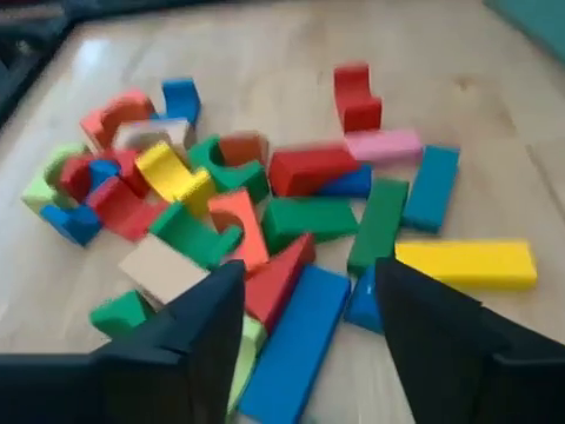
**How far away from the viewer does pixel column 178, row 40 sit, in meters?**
That's 0.469 m.

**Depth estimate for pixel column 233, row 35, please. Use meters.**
Close to 0.457 m.

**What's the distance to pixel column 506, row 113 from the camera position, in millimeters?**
Somewhere near 315 mm.

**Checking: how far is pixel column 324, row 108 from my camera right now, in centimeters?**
That's 35.0 cm.

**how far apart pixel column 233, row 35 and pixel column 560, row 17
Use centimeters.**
Estimated: 32.4 cm.

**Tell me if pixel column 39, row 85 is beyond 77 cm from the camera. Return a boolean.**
False

